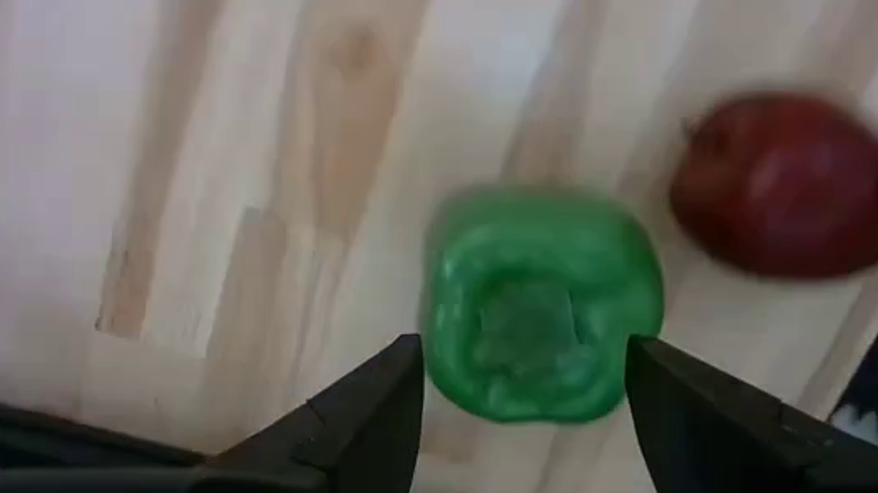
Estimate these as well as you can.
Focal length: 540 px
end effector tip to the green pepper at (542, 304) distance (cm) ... 3.9
